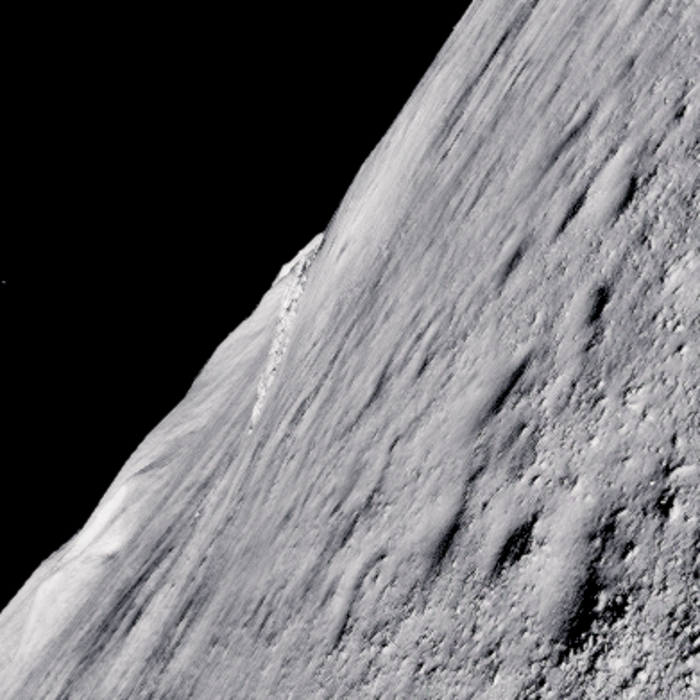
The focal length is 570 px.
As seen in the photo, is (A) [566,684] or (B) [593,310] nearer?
(A) [566,684]

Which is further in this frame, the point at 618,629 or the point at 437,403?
the point at 437,403

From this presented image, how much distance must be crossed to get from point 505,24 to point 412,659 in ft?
64.0

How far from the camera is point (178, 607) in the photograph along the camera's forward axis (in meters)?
23.8

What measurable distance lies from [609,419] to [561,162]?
4.99 metres

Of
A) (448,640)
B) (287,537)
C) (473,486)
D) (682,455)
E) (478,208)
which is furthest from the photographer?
(287,537)

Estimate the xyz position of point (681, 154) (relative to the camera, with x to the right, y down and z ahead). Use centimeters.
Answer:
(300, -175, 533)

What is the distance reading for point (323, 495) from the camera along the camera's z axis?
35.9ft

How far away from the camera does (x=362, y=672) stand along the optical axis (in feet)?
19.2

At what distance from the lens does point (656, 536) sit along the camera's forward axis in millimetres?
3360

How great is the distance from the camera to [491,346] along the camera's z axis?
7.09 meters

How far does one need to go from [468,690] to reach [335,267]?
71.5 feet

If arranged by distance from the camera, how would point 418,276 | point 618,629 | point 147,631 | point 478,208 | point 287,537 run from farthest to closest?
1. point 147,631
2. point 418,276
3. point 287,537
4. point 478,208
5. point 618,629

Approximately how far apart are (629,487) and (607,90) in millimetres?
6181

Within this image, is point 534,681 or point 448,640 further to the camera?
point 448,640

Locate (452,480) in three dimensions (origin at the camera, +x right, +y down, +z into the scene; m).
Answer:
(1.13, 1.46, 6.23)

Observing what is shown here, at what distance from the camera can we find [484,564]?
4.84 metres

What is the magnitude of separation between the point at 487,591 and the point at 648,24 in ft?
24.5

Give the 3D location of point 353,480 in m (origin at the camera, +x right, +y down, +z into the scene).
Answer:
(0.07, 2.24, 9.60)

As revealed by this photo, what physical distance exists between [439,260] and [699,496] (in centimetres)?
889

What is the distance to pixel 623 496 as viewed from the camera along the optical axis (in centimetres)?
377

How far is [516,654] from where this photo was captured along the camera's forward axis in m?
3.91

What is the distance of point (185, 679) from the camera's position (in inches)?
572
